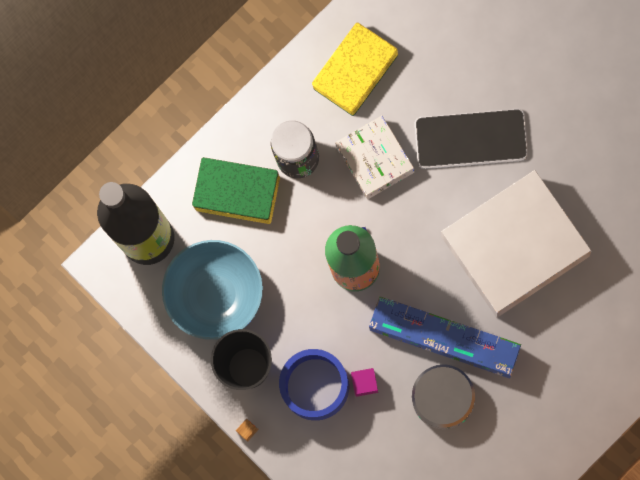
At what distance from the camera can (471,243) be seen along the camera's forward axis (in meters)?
2.761

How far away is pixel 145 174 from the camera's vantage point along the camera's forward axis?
3496 millimetres

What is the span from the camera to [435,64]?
286.0 centimetres

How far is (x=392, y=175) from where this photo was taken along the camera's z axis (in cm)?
280.5

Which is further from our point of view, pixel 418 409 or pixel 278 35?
pixel 278 35

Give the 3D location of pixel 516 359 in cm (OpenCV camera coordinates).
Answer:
(26.6, 16.2, 276.5)

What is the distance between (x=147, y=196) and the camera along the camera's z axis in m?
2.654

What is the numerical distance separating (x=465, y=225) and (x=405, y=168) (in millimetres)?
119

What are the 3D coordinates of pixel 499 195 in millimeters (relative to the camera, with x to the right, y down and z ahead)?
(243, -60, 2771)

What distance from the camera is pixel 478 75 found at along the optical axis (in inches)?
112.31

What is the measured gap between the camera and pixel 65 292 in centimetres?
346.8

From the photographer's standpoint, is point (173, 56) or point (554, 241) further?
point (173, 56)

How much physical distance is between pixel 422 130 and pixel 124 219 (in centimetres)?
46.8

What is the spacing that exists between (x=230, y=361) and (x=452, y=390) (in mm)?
308

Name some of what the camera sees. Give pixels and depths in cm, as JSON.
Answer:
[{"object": "bowl", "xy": [211, 289], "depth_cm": 281.9}, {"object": "box", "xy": [515, 243], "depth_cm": 275.7}]

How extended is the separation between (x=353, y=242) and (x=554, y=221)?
306 mm

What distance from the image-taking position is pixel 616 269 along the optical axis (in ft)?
9.153
